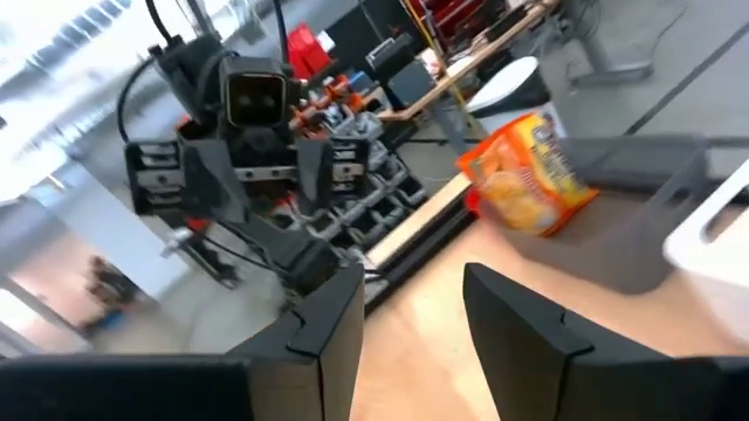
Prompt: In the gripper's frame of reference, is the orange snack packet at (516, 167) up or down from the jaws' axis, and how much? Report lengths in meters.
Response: down by 0.050 meters

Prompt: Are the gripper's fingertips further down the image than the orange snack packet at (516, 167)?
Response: yes

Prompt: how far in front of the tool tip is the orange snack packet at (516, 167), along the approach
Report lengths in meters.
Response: ~0.336 meters

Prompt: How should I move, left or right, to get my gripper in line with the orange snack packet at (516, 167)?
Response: right

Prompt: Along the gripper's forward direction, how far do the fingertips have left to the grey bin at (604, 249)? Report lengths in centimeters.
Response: ~19.1 centimeters

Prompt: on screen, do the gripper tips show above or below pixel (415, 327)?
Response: above

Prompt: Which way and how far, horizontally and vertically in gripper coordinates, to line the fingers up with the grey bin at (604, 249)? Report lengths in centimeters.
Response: right by 18.1 centimeters, down by 8.5 centimeters

